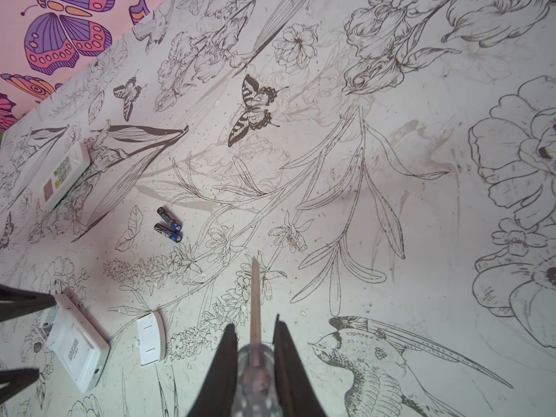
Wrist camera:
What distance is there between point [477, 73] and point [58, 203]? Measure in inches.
23.9 in
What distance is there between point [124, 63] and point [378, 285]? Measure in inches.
20.8 in
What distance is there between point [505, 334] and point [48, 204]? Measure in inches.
23.8 in
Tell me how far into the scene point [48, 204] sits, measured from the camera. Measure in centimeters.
38.3 cm
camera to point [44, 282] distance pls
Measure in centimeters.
36.5 cm
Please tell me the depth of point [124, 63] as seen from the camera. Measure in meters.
0.410 m
